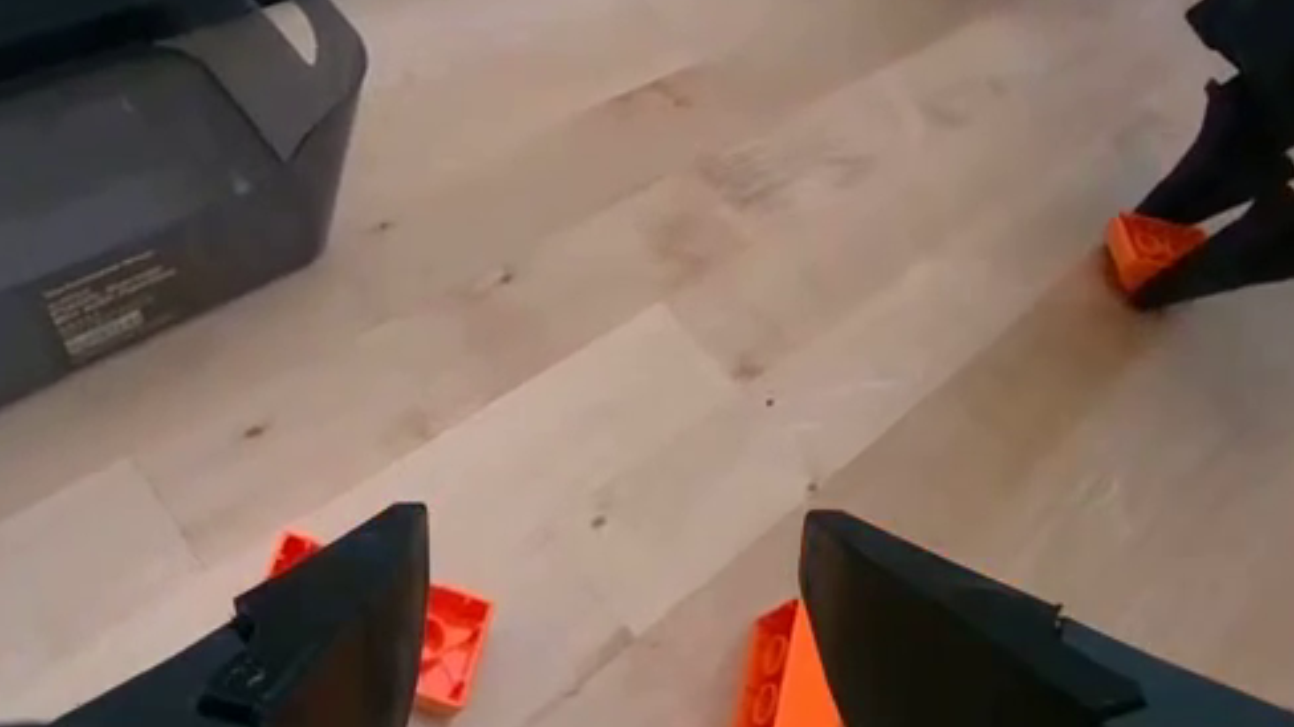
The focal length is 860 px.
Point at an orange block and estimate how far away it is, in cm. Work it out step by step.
Position in the image: (1152, 242)
Endpoints: (1129, 214), (1168, 267)
Apparent size = √((1168 - 1129)² + (267 - 214)²) = 66 px
Actual size ≈ 3.1 cm
Distance from the camera = focal length · actual size / apparent size = 860 · 3.1 / 66 = 40.4 cm
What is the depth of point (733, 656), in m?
0.285
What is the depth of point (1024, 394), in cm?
36.6
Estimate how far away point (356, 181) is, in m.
0.341
